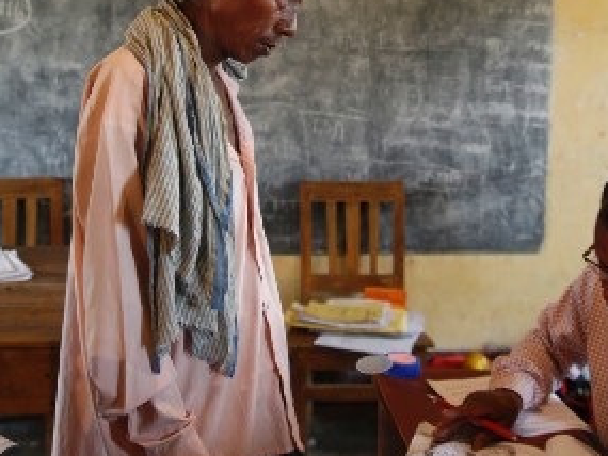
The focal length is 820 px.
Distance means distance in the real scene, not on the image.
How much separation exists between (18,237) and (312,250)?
4.25ft

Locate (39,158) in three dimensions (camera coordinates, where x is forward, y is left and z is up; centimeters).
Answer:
(351, 115, 30)

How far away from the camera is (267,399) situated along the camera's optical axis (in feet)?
4.65

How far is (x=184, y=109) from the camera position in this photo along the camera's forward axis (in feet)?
3.90

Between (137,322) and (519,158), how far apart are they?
9.34ft

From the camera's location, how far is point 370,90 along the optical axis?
3583 millimetres

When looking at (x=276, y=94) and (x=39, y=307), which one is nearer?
(x=39, y=307)

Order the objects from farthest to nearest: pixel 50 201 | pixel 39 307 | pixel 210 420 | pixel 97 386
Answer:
pixel 50 201 > pixel 39 307 > pixel 210 420 > pixel 97 386

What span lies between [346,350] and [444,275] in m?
1.14

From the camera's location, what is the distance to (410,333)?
9.25ft

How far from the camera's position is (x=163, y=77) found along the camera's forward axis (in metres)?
1.18

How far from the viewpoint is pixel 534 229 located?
3755 mm

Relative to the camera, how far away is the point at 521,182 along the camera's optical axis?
371cm

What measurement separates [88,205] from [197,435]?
1.26 ft

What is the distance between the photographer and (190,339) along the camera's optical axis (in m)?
1.27

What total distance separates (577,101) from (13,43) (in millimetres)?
2472

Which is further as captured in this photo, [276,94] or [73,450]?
[276,94]

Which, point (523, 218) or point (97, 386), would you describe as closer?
point (97, 386)

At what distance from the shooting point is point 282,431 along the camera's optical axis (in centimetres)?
143

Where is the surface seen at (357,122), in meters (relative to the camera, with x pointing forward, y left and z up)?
(3.60, -0.23, 0.47)

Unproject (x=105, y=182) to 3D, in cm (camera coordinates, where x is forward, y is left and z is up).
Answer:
(112, 27, 6)

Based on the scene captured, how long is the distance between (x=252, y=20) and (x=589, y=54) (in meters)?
2.76

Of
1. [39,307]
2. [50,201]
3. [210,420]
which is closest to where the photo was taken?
[210,420]
